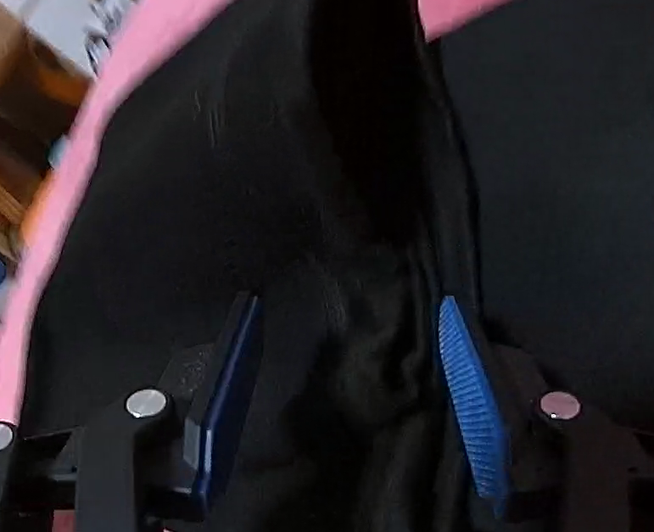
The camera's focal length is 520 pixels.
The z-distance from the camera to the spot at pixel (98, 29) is 53 in.
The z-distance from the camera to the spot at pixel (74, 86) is 53 in.
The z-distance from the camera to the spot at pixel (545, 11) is 7 in.
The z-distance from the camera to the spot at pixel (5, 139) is 59 in.
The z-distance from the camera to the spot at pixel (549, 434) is 3 in.
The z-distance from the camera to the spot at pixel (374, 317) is 7 in.
